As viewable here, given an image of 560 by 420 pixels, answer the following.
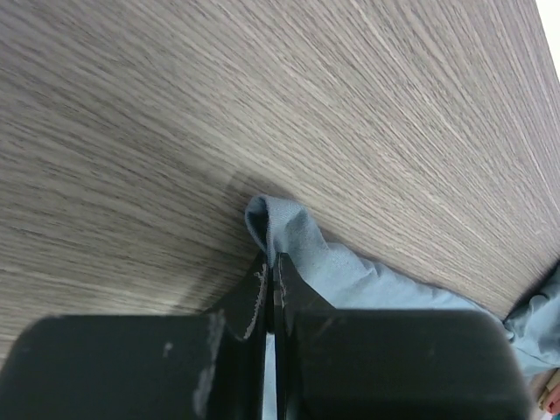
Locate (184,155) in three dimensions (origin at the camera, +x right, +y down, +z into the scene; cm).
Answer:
(-3.3, -1.9, 11.8)

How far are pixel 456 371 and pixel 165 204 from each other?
10.8 cm

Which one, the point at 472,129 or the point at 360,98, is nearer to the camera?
the point at 360,98

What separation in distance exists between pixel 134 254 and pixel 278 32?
9.3 cm

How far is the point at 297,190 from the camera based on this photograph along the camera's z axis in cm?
14.9

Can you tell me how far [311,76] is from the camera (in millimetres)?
131

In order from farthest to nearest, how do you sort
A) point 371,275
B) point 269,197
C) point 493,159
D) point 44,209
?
point 493,159, point 371,275, point 269,197, point 44,209

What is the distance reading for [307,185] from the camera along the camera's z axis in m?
0.151

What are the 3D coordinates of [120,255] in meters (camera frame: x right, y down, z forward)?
(-0.056, 0.015, 0.120)

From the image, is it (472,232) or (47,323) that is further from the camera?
(472,232)

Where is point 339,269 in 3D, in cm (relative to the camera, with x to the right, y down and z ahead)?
(3.0, 2.9, 17.4)

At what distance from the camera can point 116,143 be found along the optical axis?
106mm

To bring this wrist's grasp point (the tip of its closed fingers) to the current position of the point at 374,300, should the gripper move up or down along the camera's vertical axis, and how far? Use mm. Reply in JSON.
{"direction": "down", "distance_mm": 35}

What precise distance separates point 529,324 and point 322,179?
0.354 meters

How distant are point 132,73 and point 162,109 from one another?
0.043 ft

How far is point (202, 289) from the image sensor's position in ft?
0.472

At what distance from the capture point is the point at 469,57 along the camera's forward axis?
6.82 inches

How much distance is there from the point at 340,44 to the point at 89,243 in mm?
117

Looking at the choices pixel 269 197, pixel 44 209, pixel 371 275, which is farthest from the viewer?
pixel 371 275

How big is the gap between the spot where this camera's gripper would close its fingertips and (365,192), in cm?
5.8

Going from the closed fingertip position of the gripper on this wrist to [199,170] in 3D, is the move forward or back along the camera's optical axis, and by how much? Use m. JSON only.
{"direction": "back", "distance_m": 0.026}

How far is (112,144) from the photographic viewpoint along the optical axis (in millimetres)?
105

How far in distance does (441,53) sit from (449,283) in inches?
6.67

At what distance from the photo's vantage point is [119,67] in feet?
0.323

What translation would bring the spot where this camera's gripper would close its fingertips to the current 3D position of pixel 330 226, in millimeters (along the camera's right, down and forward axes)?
(28, -11, 19)

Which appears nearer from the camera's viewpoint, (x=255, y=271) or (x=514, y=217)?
(x=255, y=271)

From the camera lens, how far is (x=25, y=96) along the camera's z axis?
0.090m
